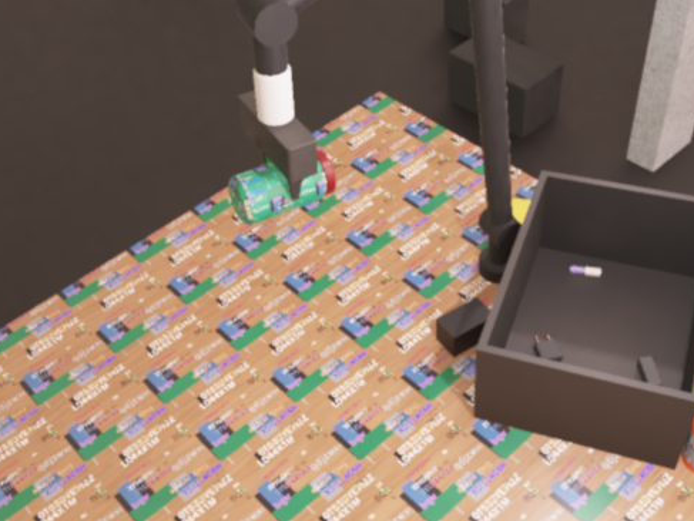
Figure out whether the jar @ (274, 192) or the block @ (462, 326) is nearer the camera. The jar
The jar @ (274, 192) is how far from the surface at (690, 350)? A rough figure will do. Roughly 0.7 metres
Check which of the surface at (519, 412) and the surface at (557, 268) is farther from the camera. The surface at (557, 268)
Range to the surface at (690, 350)? A rough figure will do. Roughly 1.3 metres
Guess how far the surface at (536, 282) is from the lens. A rough figure will do. Roughly 1.5 metres
Which object has the greater depth, the surface at (156, 367) or the surface at (291, 26)? The surface at (156, 367)
